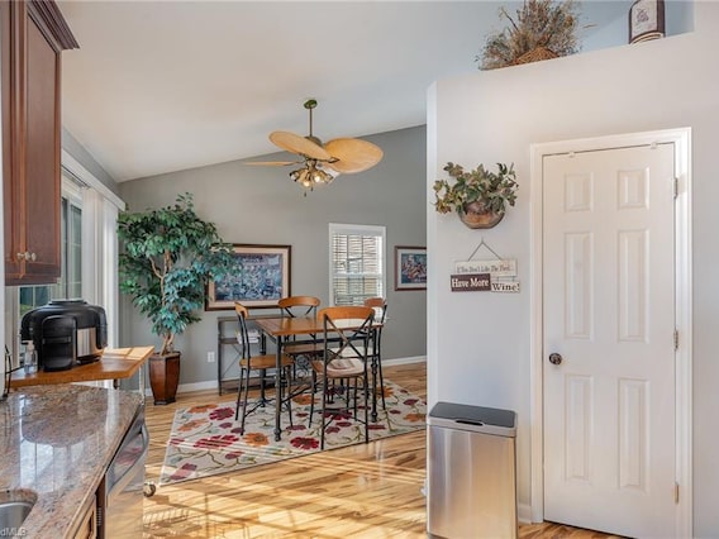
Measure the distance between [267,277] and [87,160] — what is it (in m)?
2.19

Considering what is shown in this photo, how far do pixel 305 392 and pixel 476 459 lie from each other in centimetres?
288

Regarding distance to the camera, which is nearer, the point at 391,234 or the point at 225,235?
the point at 225,235

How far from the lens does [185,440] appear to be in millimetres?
3309

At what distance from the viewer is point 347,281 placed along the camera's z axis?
555cm

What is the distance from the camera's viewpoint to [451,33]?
113 inches

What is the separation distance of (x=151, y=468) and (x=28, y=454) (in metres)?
2.00

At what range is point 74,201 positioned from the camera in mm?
3254

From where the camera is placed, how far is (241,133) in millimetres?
3871

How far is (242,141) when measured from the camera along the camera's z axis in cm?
413

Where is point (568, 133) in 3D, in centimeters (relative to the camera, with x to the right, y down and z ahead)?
(114, -74, 209)

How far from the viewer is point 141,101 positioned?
2.66 m

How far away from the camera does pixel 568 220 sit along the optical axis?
2076 millimetres

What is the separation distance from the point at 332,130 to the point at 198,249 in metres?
2.02

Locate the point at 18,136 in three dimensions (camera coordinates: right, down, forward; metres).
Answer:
(-1.14, -0.45, 1.37)

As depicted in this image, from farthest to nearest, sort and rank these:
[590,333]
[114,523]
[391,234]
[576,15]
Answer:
[391,234] → [576,15] → [590,333] → [114,523]

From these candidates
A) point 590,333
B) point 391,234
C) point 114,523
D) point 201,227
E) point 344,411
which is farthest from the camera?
point 391,234

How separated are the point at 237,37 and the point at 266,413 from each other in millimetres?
3196

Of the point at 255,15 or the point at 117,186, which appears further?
the point at 117,186

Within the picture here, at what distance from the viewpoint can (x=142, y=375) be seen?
9.58 ft

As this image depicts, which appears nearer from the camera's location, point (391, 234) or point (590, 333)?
point (590, 333)

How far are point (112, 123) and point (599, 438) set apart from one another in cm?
368

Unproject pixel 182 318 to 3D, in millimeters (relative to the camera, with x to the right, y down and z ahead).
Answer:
(-1838, 508, 4204)
